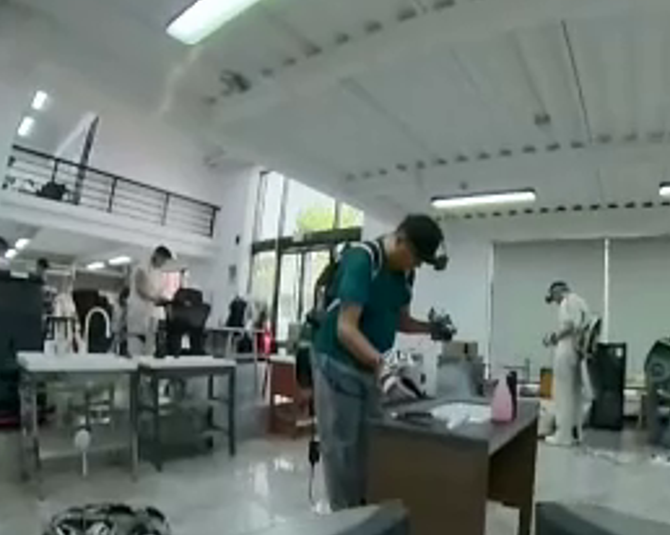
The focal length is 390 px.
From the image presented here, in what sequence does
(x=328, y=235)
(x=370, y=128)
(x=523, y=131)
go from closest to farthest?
(x=523, y=131) < (x=370, y=128) < (x=328, y=235)

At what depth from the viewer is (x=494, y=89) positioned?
2.717 meters

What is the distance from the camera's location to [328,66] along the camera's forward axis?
2.569 m

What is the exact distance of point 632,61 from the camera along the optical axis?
1960 mm

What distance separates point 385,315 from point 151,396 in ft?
7.136

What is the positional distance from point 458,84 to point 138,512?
3418 millimetres

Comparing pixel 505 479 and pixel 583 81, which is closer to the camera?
pixel 505 479

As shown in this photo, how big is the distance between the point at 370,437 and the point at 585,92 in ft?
9.265

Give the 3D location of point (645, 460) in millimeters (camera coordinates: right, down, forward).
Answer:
(2619, 1717, 2443)

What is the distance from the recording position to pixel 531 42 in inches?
84.01

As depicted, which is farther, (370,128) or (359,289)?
(370,128)

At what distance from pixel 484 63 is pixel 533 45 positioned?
382mm

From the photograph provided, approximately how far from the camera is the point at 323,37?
99.40 inches

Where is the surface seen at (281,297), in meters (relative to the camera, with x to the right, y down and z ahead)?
(-0.839, 0.461, 6.381)

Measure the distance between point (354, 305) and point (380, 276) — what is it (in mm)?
201

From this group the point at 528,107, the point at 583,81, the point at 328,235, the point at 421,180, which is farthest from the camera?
the point at 328,235

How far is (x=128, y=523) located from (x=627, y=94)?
4.137 meters

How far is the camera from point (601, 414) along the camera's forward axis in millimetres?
3701

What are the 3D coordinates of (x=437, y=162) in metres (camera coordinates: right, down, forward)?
(1.084, -1.187, 4.223)

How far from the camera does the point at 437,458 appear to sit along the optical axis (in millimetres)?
1176

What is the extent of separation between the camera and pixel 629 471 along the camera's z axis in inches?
89.31

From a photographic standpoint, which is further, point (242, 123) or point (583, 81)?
point (242, 123)

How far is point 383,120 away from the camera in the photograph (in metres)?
3.503
